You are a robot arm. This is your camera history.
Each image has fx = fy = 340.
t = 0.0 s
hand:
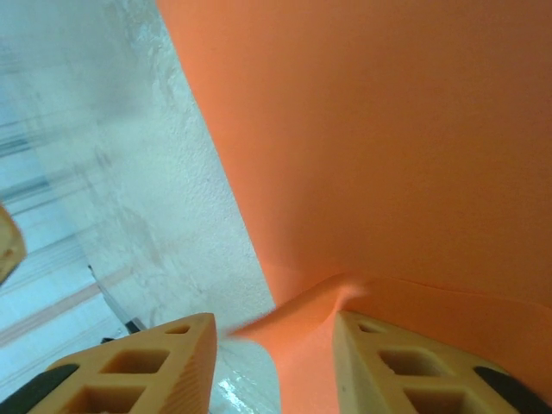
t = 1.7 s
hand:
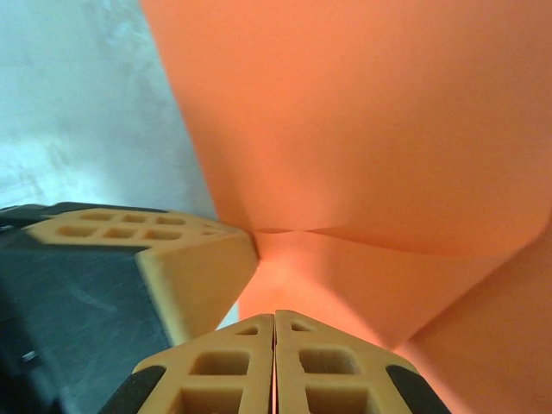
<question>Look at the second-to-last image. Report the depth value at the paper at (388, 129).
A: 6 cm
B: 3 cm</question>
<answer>A</answer>
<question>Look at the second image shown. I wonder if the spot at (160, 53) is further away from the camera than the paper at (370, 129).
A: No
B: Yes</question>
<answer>B</answer>
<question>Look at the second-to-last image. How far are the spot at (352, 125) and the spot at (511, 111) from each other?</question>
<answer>3 cm</answer>
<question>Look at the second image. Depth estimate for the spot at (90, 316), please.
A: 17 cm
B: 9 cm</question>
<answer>B</answer>
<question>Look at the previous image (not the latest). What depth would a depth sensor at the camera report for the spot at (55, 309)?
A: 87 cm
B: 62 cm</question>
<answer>B</answer>
